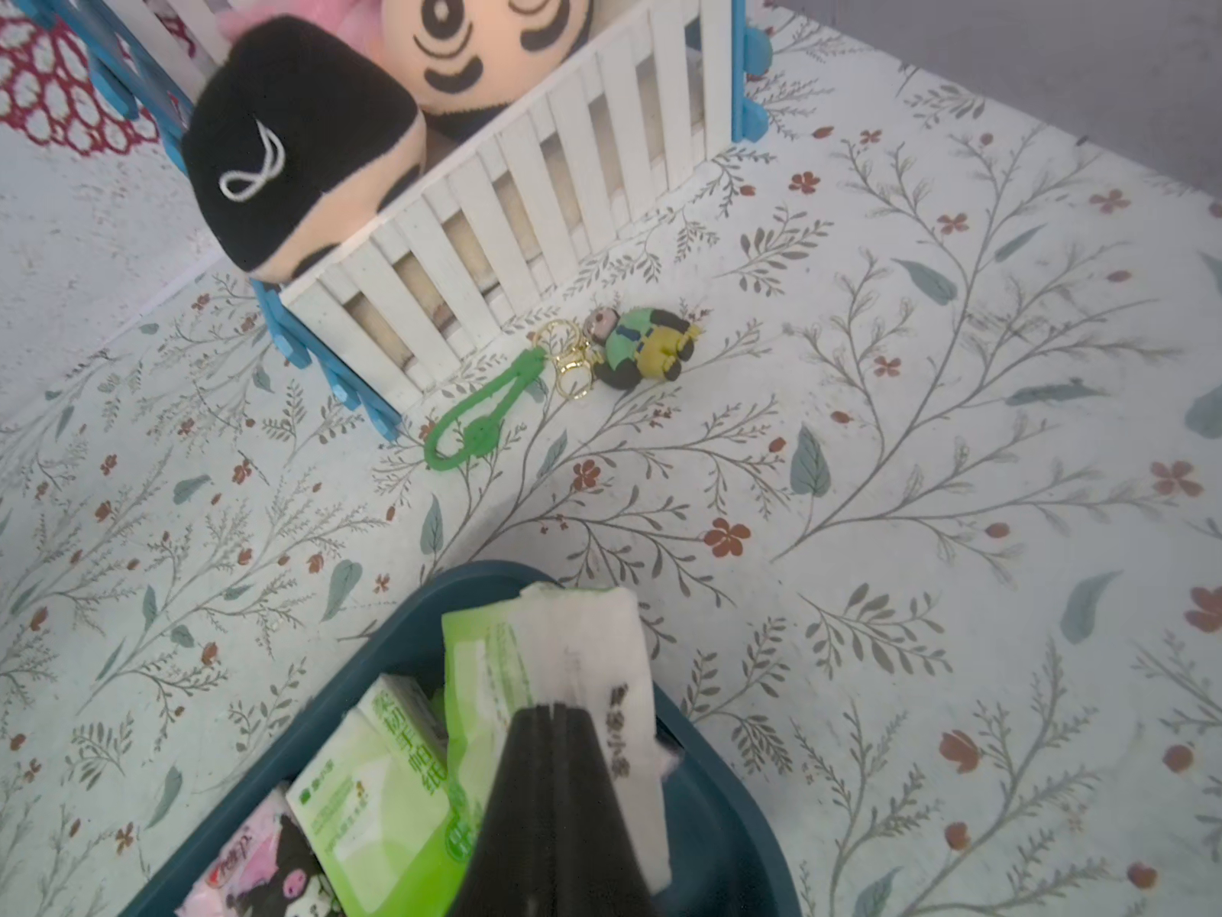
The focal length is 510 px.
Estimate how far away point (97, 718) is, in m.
0.309
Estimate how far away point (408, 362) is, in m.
0.313
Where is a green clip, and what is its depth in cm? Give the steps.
Location: (483, 434)
Edge pixels: (428, 465), (538, 378)
Size in the image = sqrt((538 - 428)^2 + (465 - 378)^2) = 140 px
Actual size ≈ 8.1 cm
Distance from the camera = focal length * actual size / size in the image = 510 * 8.1 / 140 = 29.5 cm
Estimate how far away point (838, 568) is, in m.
0.218
